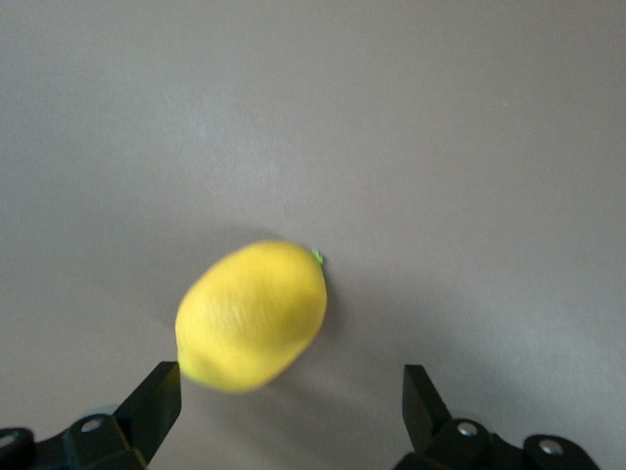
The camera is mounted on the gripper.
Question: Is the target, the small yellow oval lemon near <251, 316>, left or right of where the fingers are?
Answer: left

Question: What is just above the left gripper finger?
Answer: It is a yellow lemon, possibly an artificial one.

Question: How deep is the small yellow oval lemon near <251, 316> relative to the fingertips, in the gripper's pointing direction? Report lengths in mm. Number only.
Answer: 17

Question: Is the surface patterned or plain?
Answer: The surface is plain grey with no obvious pattern.

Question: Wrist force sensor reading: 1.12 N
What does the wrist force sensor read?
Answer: The wrist force sensor reads 1.12 N.

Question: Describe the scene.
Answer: A yellow lemon with a small green tip rests on a plain grey surface. Two black gripper fingers reach in from the bottom corners, and the left one is close to the lemon. Soft shadows fall on the surface around them.

